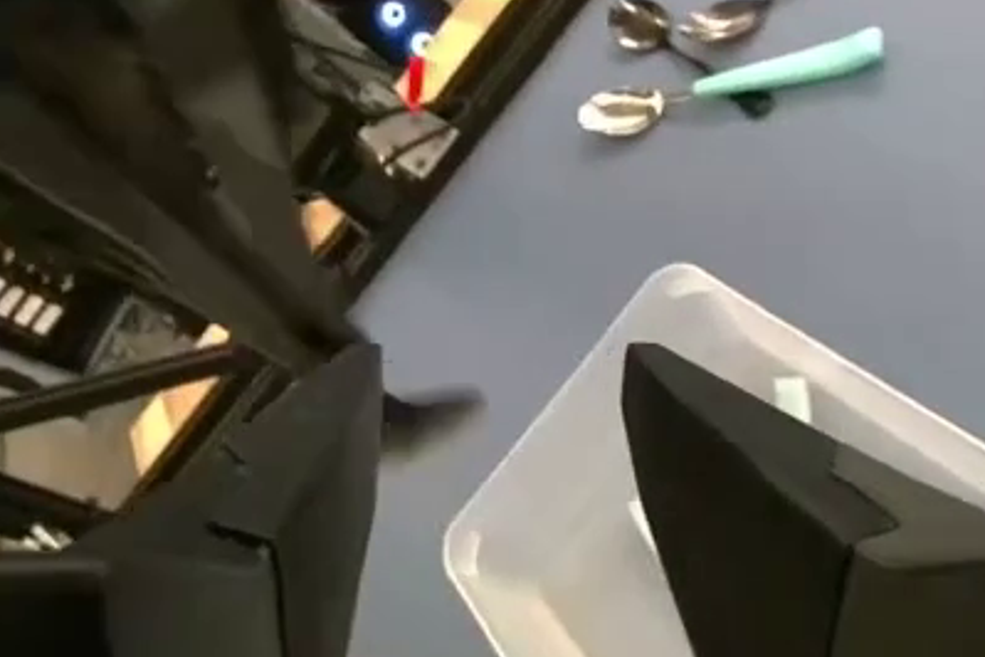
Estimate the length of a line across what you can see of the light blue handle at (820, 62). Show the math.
Real span ≈ 10.0 cm
Opposite edges: (708, 96), (881, 44)
Span in the image = sqrt((881 - 708)^2 + (96 - 44)^2) = 181 px
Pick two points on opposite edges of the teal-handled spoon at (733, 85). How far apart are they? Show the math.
Real span ≈ 19.2 cm
Opposite edges: (582, 122), (882, 50)
Span in the image = sqrt((882 - 582)^2 + (122 - 50)^2) = 309 px
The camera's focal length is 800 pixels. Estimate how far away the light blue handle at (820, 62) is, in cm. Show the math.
Depth = focal length * real span / span in the image = 800 * 10.0 / 181 = 44.2 cm
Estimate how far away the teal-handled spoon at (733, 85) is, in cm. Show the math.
Depth = focal length * real span / span in the image = 800 * 19.2 / 309 = 49.7 cm
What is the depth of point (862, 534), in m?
0.060
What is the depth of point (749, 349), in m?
0.404
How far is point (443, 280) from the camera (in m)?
0.608
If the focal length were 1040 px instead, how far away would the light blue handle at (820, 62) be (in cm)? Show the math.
Depth = focal length * real span / span in the image = 1040 * 10.0 / 181 = 57.5 cm
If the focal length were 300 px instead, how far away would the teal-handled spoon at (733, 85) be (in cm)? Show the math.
Depth = focal length * real span / span in the image = 300 * 19.2 / 309 = 18.6 cm
